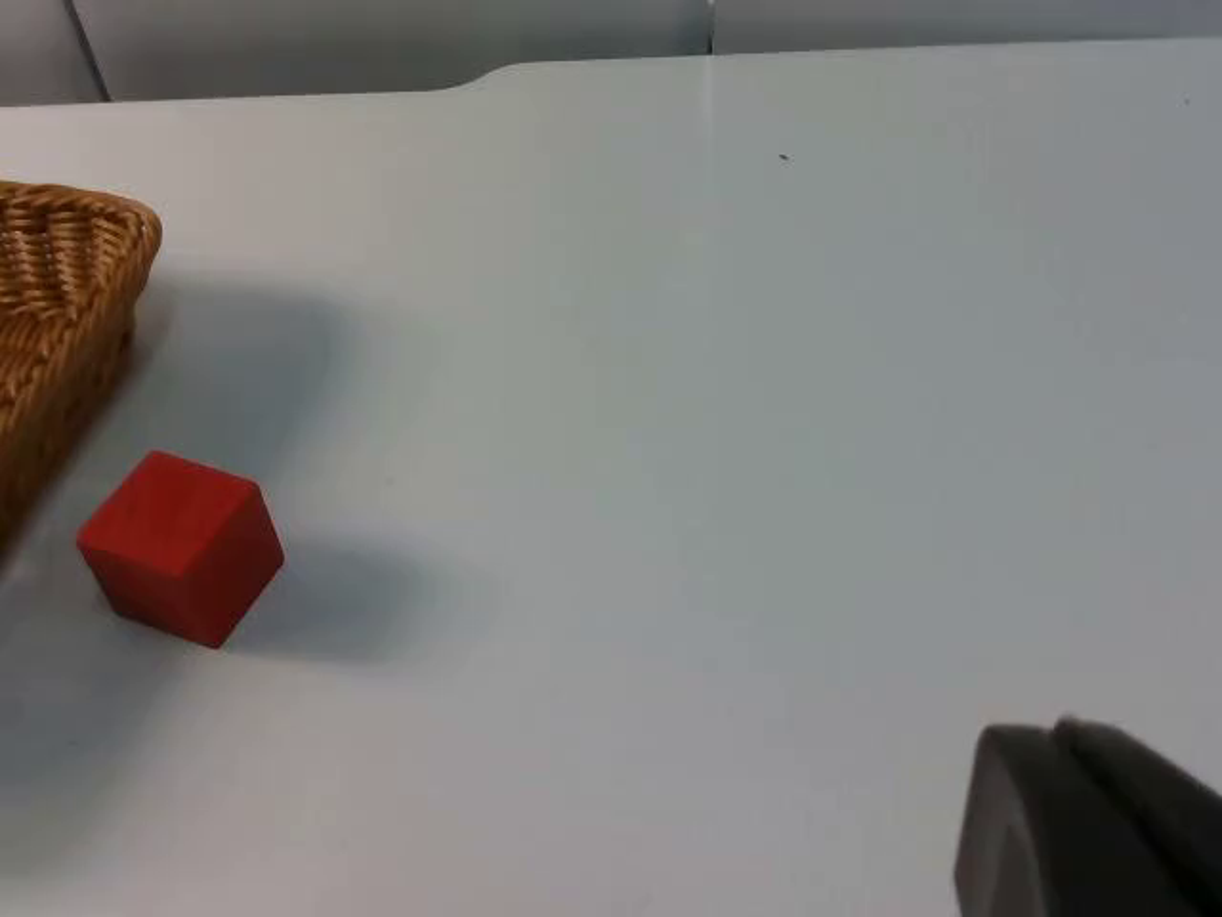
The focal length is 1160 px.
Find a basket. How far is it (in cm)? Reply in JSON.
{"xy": [79, 249], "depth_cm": 57.6}
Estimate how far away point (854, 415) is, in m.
0.54
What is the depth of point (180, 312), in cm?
60.3
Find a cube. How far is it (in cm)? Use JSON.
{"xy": [180, 549], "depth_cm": 42.8}
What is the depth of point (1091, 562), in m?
0.48
